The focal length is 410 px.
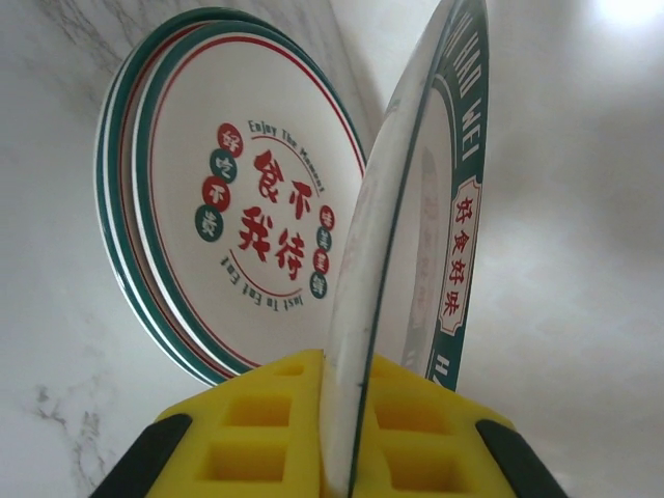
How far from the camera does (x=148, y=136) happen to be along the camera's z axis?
147 millimetres

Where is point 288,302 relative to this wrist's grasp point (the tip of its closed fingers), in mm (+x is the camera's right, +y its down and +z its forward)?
(-23, 0, 121)

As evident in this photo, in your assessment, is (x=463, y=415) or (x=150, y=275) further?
(x=150, y=275)

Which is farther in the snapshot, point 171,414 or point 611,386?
point 611,386

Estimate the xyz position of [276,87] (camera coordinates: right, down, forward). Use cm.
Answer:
(-2.9, -8.7, 22.0)

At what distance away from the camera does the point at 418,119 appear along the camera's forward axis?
0.222 ft

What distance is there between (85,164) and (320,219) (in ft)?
0.422

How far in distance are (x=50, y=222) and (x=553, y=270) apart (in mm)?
386

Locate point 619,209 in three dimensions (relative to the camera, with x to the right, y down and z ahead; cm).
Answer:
(23.4, -3.1, 32.4)

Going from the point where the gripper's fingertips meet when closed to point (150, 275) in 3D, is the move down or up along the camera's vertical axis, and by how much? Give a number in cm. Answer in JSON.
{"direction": "up", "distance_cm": 2.0}

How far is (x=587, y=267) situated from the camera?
35.9 centimetres

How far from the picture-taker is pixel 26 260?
0.140m

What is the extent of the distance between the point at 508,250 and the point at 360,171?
0.622 feet

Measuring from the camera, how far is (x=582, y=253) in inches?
13.99

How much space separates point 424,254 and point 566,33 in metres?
0.222

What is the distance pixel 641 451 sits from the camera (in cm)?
42.9

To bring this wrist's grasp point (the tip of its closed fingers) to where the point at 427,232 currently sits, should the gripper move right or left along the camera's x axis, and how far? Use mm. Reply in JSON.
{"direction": "right", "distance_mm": 43}

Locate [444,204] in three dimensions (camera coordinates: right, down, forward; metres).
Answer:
(0.052, -0.019, 0.184)

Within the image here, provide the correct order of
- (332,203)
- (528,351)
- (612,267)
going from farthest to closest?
(528,351)
(612,267)
(332,203)

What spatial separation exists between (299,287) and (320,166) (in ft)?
0.256

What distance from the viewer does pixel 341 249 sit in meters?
0.267

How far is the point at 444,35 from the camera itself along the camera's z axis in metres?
0.078

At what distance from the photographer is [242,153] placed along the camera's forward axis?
7.81 inches

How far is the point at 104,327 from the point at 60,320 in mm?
16

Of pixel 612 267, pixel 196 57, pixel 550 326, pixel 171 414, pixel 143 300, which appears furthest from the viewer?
pixel 550 326

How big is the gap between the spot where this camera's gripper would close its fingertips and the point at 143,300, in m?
0.083

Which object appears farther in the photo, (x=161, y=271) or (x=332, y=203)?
(x=332, y=203)
